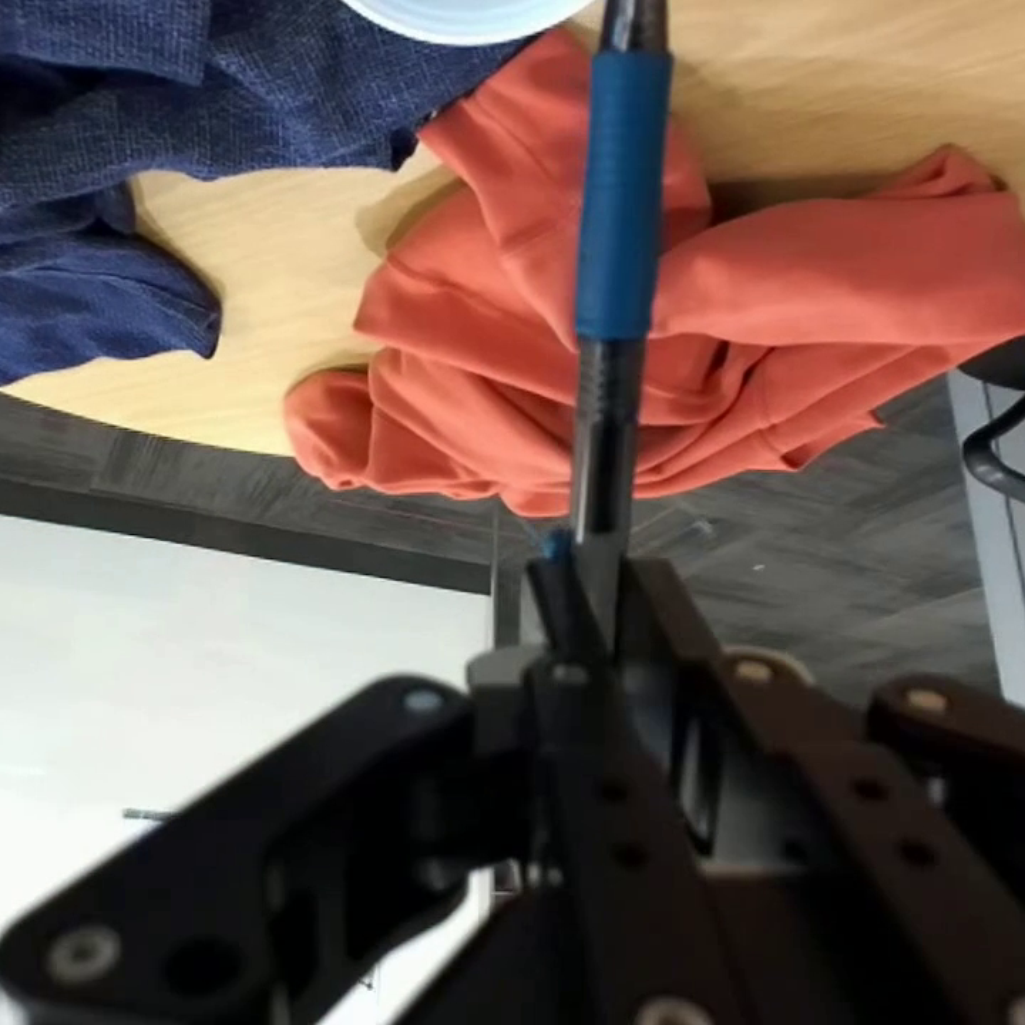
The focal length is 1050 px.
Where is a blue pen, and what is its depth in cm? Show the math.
Pixel: (629, 94)
Opposite edges: (575, 317), (649, 322)
Size in pixels = sqrt((649 - 575)^2 + (322 - 317)^2) = 74 px
True size: about 1.1 cm
Distance = focal length * true size / size in pixels = 1050 * 1.1 / 74 = 15.6 cm
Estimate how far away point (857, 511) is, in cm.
305.1
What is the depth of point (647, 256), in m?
0.156
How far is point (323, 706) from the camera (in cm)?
310.9
